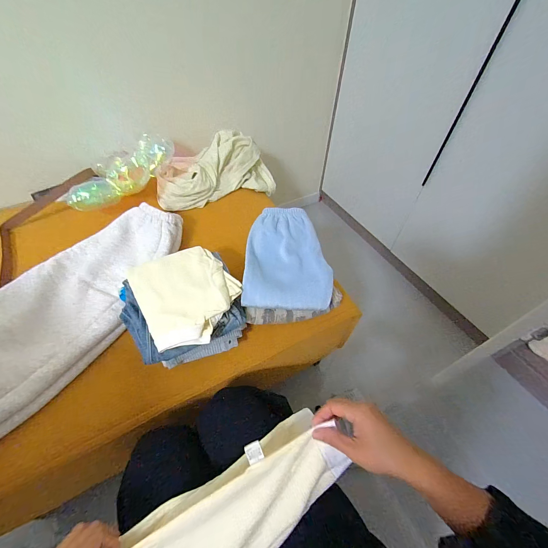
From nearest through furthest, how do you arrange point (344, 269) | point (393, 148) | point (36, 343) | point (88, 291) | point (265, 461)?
point (265, 461)
point (36, 343)
point (88, 291)
point (393, 148)
point (344, 269)

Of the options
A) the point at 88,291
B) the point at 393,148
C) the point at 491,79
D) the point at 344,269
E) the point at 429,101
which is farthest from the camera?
the point at 344,269

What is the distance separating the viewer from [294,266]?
0.539m

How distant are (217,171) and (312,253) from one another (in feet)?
1.335

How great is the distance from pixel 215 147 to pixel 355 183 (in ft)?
2.139

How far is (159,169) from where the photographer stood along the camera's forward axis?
76.8 cm

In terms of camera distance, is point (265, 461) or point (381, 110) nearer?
point (265, 461)

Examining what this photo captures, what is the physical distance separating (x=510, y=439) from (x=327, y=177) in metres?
1.232

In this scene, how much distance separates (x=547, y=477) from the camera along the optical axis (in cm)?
91.6

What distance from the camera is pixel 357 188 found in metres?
1.172

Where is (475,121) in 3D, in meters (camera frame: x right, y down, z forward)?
(0.489, -0.371, 0.662)

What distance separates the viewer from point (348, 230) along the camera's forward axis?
1293 millimetres

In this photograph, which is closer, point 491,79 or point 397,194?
point 491,79

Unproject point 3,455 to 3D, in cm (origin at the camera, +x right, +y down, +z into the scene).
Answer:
(-41.8, 28.0, 42.1)

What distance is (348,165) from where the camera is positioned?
1.174 m

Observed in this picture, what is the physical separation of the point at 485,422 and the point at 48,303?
4.586 feet

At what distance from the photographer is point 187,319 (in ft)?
1.431

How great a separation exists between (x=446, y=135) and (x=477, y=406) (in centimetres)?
94.5

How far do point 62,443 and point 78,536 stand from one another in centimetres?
21.5

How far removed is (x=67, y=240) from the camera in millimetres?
668

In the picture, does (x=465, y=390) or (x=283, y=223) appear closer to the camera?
(x=283, y=223)

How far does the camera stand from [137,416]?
500 mm

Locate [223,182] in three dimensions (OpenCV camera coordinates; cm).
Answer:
(-14.5, -26.1, 78.2)
